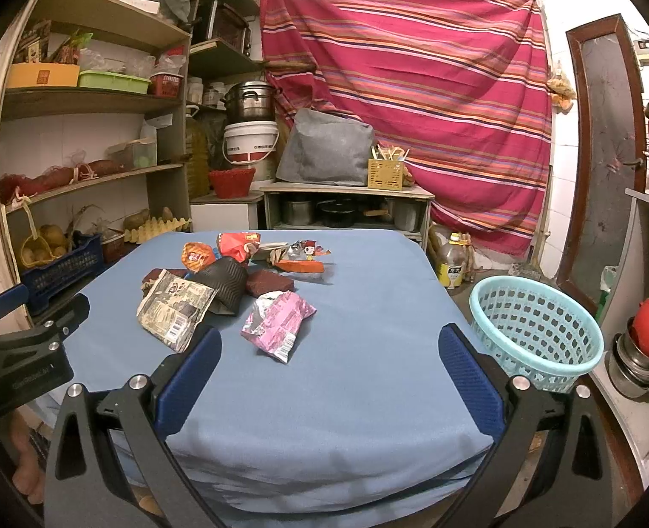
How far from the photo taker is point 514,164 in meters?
1.236

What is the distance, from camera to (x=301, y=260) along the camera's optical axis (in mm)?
438

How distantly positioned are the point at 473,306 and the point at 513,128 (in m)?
1.547

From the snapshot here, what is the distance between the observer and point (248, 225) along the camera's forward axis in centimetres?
112.0

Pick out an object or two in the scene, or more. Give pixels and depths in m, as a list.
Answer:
- pink foil wrapper [279,319]: 0.293 m
- blue-covered table [328,366]: 0.268 m
- pale blue basket [536,328]: 0.377 m

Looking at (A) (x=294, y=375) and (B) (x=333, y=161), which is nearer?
(A) (x=294, y=375)

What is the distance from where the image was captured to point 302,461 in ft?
0.555

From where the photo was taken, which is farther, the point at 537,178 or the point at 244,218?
the point at 537,178

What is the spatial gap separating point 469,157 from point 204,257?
150.0 cm

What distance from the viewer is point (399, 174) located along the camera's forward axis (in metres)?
1.055

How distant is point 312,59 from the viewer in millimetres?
1173

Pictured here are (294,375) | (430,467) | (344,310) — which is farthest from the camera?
(344,310)

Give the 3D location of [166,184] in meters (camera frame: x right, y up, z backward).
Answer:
(-0.751, 0.367, -1.040)

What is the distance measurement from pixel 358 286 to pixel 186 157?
1004 mm

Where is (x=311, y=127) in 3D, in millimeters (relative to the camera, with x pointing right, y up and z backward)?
(-64, 646, -1124)

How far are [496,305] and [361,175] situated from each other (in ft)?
2.887

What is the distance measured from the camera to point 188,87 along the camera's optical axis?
105.0 centimetres

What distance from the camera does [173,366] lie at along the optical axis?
0.234 ft
